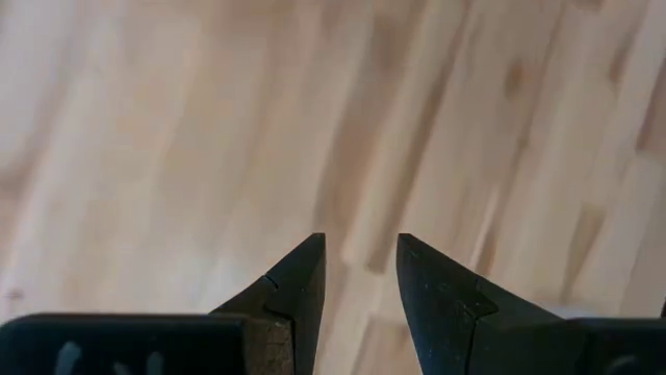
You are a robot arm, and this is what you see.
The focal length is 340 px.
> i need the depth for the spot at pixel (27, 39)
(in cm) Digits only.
27.1
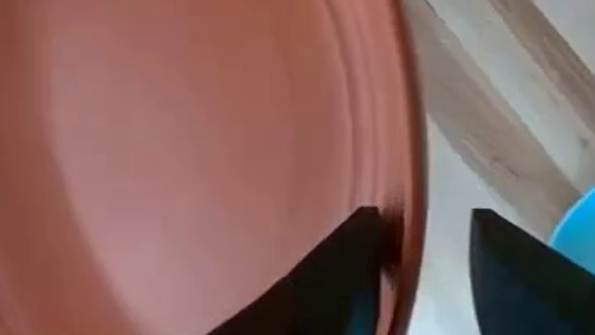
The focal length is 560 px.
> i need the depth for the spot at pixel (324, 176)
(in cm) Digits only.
12.3
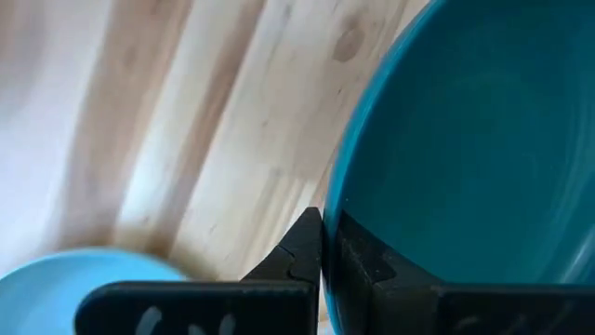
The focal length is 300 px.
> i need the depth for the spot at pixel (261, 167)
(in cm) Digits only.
23.4
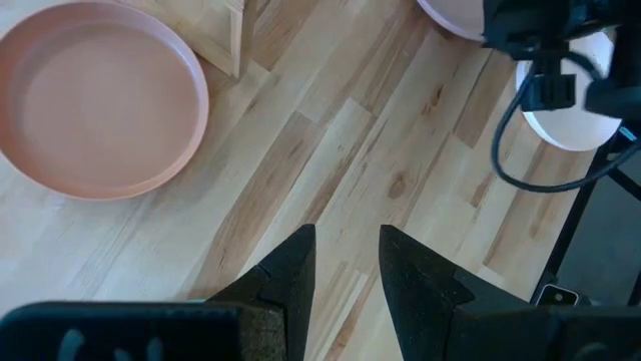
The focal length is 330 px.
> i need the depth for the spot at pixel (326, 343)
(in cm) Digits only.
36.5
